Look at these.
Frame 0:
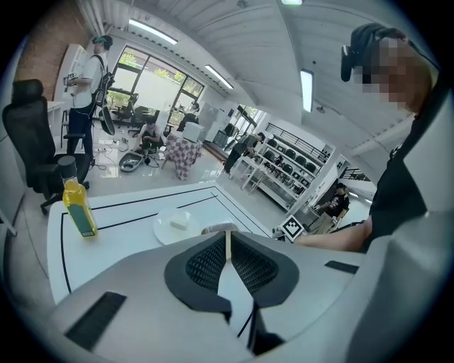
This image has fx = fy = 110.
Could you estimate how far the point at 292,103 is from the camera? Approx. 2.55 m.
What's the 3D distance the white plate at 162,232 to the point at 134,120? Approx. 3.76 m.
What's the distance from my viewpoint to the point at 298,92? Approx. 1.91 m.
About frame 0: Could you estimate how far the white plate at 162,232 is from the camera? Approx. 0.28 m.
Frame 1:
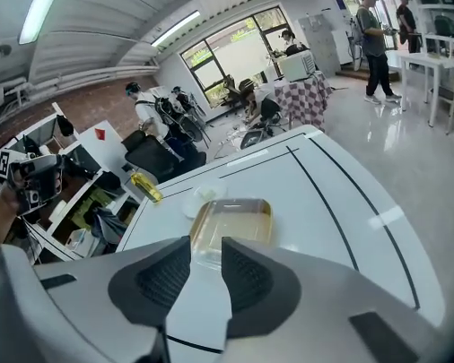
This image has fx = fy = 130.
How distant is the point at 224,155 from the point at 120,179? Approx. 1.68 m.
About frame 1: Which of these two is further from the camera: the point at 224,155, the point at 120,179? The point at 224,155.
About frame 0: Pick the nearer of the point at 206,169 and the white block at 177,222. The white block at 177,222.
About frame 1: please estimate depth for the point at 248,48 Approx. 3.15 m.
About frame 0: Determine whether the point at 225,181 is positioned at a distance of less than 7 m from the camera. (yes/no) Yes.
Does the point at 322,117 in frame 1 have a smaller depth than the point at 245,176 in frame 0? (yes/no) Yes.
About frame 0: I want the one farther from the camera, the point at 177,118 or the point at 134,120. The point at 177,118.
